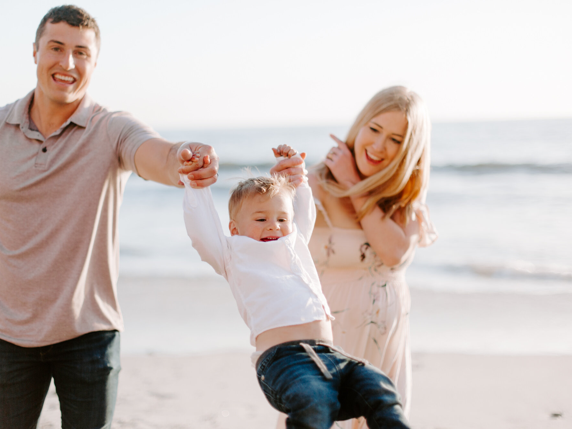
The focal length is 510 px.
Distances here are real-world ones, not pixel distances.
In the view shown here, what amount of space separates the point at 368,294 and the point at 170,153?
4.20 ft

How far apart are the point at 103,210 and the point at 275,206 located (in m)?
0.84

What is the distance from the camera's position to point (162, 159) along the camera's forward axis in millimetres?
2011

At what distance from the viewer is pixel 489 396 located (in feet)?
13.7

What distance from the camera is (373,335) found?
2591mm

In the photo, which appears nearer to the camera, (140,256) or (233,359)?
(233,359)

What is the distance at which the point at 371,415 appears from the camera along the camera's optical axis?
4.94 ft

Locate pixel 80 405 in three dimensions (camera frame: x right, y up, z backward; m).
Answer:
(-0.88, -0.82, -2.15)

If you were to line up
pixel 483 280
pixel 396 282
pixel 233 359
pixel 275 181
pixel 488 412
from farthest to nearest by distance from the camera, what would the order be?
pixel 483 280, pixel 233 359, pixel 488 412, pixel 396 282, pixel 275 181

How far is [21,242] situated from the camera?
7.04 ft

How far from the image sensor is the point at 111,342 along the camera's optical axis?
2.25 metres

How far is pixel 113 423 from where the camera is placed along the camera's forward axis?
12.1 ft

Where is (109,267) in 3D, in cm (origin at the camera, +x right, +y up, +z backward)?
(-79, -24, -226)

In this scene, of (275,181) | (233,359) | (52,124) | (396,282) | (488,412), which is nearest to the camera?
(275,181)

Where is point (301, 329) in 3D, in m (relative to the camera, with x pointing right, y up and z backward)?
(0.05, -0.39, -1.72)

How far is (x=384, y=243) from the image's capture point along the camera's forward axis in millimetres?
2615

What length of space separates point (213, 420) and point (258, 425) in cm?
35

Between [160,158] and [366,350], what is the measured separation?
1412mm

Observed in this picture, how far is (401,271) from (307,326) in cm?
115

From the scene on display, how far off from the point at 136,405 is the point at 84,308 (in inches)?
83.3

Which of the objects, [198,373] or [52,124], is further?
[198,373]

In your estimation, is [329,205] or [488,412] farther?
[488,412]

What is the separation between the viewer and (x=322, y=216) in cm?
273
